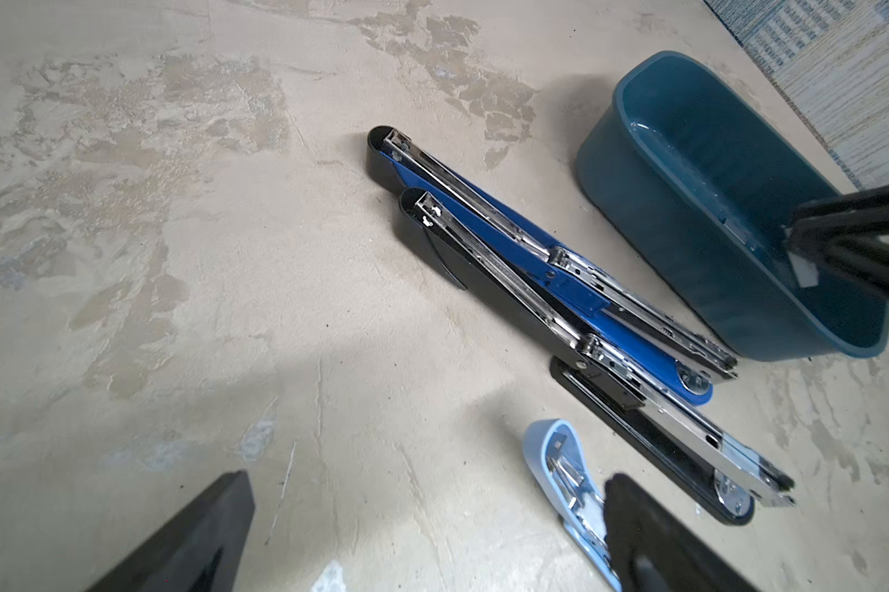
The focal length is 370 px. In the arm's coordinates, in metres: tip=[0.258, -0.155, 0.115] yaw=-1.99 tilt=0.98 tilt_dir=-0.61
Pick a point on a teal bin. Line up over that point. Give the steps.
Teal bin: pixel (693, 177)
Going straight down, the gripper lands at: (363, 496)
Offset right in the picture ≈ 0.307 m
Offset up in the picture ≈ 0.259 m
Picture right, in the arm's axes = (cos(yaw), sin(yaw)) = (cos(-1.99), sin(-1.99)) = (-0.407, -0.913)
Picture up, in the arm's axes = (-sin(yaw), cos(yaw)) = (0.913, -0.407)
Move = offset right × picture right + offset up × picture up = 0.307 × (-0.407, -0.913) + 0.259 × (0.913, -0.407) = (0.112, -0.386) m
Target = tip + move = (0.258, -0.155) + (0.112, -0.386) = (0.370, -0.541) m
Distance to move = √(0.112² + (-0.386)²) = 0.402 m
Lined up to begin with (within 0.02 m)? 0.402 ≥ 0.02, so no
